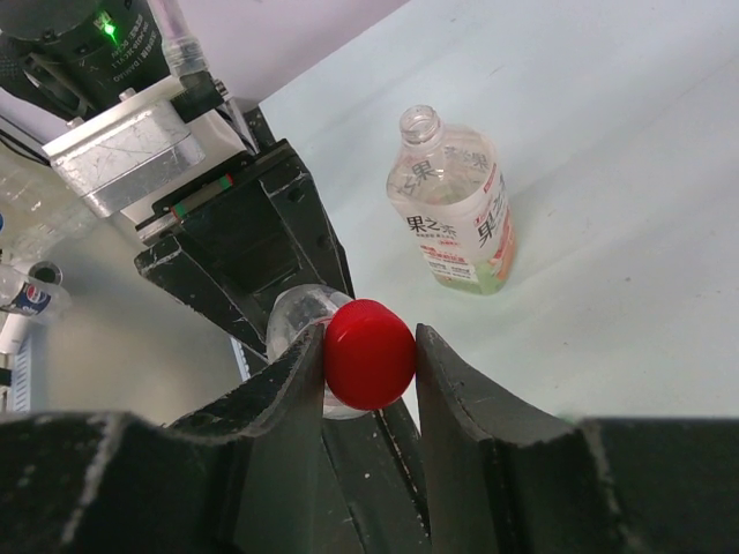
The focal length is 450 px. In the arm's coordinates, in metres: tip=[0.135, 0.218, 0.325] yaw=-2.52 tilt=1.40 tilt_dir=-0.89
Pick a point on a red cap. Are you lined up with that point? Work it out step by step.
Red cap: pixel (367, 345)
Spot straight below the gripper: (371, 330)
Error right in the image: about 0.004 m
Error up in the image: about -0.010 m
Image right, in the arm's axes = (cos(yaw), sin(yaw)) = (cos(-2.52), sin(-2.52)) = (-0.813, -0.582)
Image up, in the arm's axes = (-sin(yaw), cos(yaw)) = (0.582, -0.813)
Move = error right * image right + error up * image up = 0.004 * (-0.813, -0.582) + (-0.010) * (0.582, -0.813) = (-0.009, 0.006) m
New position = tip + move = (0.135, 0.218) + (-0.009, 0.006) = (0.126, 0.224) m
Distance to move = sqrt((-0.009)^2 + 0.006^2) = 0.011 m
Lined up (within 0.02 m)? 0.011 < 0.02, so yes
